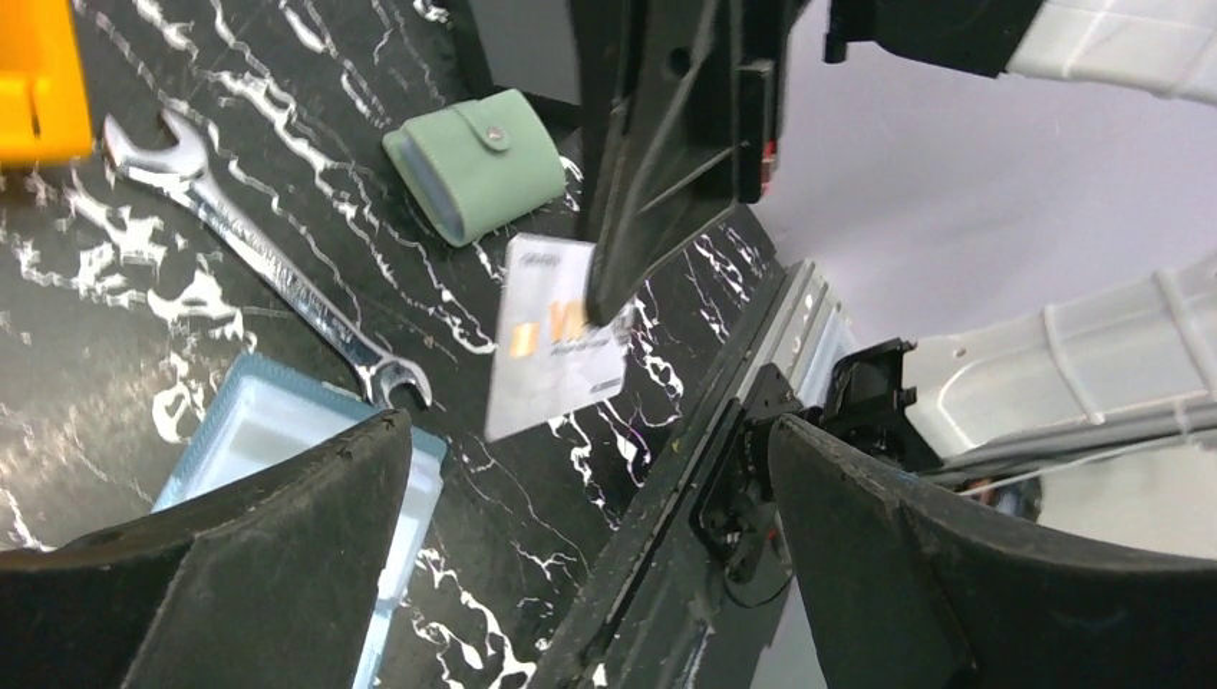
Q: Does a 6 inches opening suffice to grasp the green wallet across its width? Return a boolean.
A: true
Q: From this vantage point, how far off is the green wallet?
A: 14.1 inches
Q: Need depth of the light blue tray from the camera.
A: 9.8 inches
